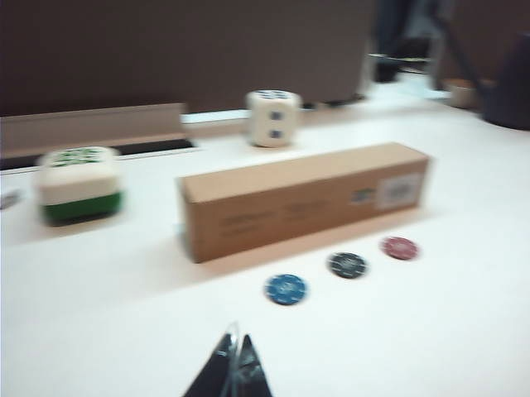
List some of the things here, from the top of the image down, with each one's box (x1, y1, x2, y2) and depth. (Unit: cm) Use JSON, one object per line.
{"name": "black kettle", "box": [428, 1, 530, 130], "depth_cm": 76.1}
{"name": "white dice", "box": [246, 90, 301, 147], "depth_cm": 62.4}
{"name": "brown cardboard box", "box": [181, 143, 429, 262], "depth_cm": 35.8}
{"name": "red poker chip", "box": [382, 237, 418, 260], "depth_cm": 39.7}
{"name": "black poker chip", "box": [328, 252, 367, 279], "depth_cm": 36.9}
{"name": "blue poker chip", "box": [265, 274, 306, 305], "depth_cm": 33.7}

